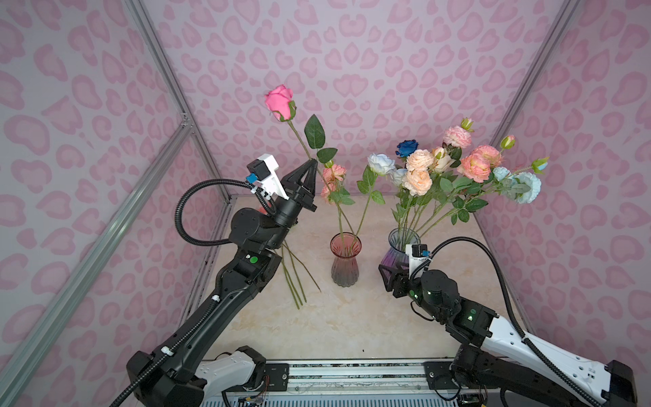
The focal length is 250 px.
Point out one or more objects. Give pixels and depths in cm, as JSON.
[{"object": "dark blue artificial rose", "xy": [405, 148], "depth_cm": 76.1}, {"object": "peach rose stem", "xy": [417, 181], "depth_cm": 66.6}, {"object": "pink carnation double stem", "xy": [455, 137], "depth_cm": 67.6}, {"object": "pink green carnation stem", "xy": [479, 166], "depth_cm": 60.5}, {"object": "diagonal aluminium frame bar", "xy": [181, 133], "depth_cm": 88.6}]
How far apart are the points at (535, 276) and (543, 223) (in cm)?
19.1
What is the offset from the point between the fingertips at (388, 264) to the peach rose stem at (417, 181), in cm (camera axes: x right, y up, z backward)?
6.1, 23.2, 8.0
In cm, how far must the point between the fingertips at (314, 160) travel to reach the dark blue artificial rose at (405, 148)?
34.2
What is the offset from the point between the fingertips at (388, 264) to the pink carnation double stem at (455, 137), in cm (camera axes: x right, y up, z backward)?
16.3, 35.1, 7.1
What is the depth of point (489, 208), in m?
1.126
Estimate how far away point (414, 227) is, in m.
0.809
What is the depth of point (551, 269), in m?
0.817
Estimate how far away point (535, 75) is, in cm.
82.2
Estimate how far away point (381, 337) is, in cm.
82.6
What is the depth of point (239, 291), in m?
0.463
